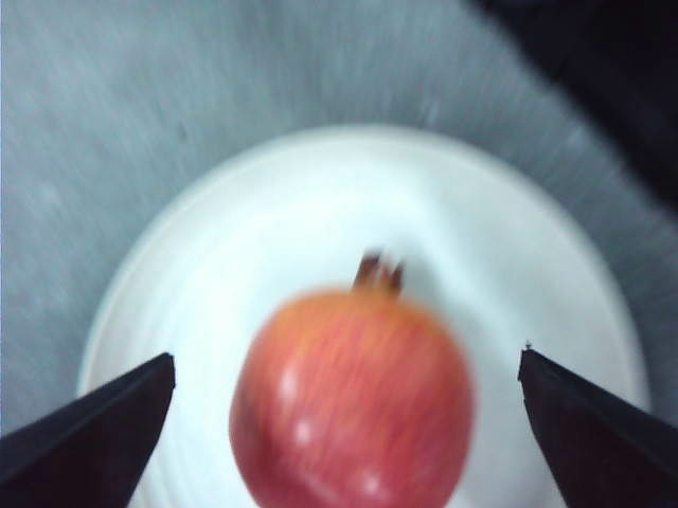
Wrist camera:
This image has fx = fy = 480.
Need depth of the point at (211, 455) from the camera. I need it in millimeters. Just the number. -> 193
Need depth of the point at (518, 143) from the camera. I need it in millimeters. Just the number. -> 221
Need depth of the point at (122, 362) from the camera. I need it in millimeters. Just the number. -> 199
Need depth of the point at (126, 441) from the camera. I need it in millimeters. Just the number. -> 91
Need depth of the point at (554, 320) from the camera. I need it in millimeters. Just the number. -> 192
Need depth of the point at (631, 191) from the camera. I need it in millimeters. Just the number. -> 207
